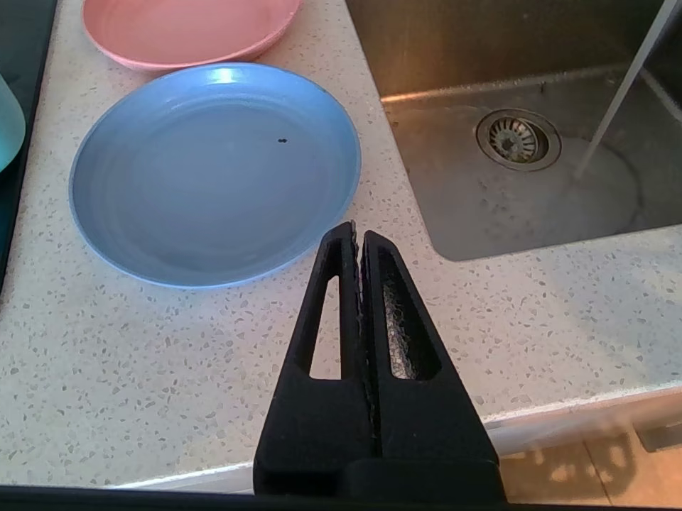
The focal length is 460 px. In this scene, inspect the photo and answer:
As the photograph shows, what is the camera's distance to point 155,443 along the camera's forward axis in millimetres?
248

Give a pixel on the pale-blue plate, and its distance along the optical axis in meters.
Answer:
[215, 174], 0.340 meters

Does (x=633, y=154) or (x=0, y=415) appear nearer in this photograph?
(x=0, y=415)

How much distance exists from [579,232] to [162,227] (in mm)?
513

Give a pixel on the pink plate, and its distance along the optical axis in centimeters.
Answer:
(187, 28), 43.1 centimeters

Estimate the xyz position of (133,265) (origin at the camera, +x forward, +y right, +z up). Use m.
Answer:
(0.281, -0.131, -0.006)

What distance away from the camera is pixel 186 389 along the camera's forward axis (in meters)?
0.26

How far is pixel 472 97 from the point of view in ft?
2.36

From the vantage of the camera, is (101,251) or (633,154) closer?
(101,251)

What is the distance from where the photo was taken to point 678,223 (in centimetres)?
60.6

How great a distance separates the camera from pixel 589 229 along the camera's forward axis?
1.979 feet

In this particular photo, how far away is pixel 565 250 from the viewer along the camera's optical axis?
1.053 ft

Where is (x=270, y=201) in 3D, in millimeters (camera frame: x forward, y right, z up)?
(330, -52, 39)

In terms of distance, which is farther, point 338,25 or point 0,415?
point 338,25

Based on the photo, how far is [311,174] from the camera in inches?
13.38

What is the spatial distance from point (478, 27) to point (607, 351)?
511mm

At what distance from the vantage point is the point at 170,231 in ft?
1.02

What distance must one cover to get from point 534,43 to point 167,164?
0.58 meters

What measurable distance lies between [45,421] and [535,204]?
0.58 meters
